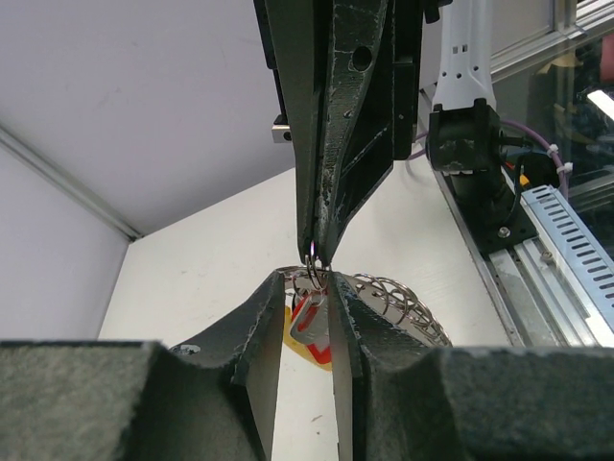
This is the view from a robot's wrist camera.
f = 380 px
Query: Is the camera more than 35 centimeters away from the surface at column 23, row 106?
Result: Yes
